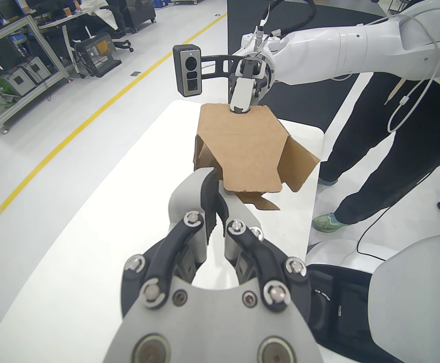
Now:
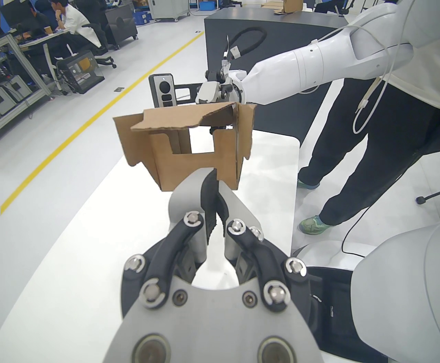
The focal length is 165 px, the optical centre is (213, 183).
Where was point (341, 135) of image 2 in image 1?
[366, 130]
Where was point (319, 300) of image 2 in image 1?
[327, 298]
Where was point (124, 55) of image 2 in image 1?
[142, 39]
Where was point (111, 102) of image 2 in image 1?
[128, 86]
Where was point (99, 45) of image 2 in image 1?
[115, 28]
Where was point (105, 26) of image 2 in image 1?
[123, 9]
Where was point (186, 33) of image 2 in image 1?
[205, 16]
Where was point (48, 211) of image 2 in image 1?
[65, 191]
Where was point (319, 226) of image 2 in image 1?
[333, 224]
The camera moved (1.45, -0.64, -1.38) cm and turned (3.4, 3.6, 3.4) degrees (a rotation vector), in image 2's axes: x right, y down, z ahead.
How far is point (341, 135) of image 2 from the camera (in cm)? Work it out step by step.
Same point in image 1: (366, 130)
Lens distortion: too large to triangulate
Depth: about 72.2 cm
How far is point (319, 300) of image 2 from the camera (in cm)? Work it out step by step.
Same point in image 1: (327, 298)
Lens distortion: too large to triangulate
Depth: about 66.3 cm
